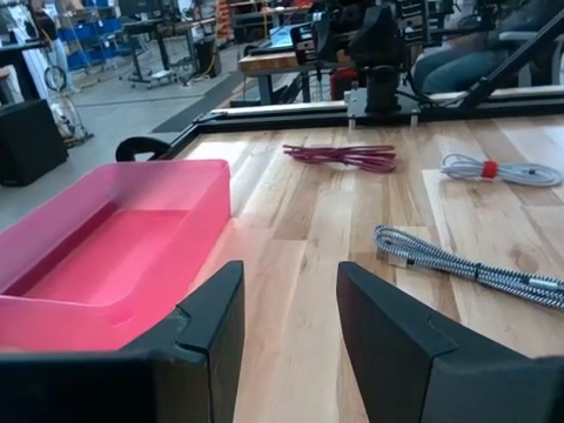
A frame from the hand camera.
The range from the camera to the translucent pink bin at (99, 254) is 0.426 m.
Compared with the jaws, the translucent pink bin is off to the left.
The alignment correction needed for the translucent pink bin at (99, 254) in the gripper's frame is 0.199 m left and 0.131 m down.
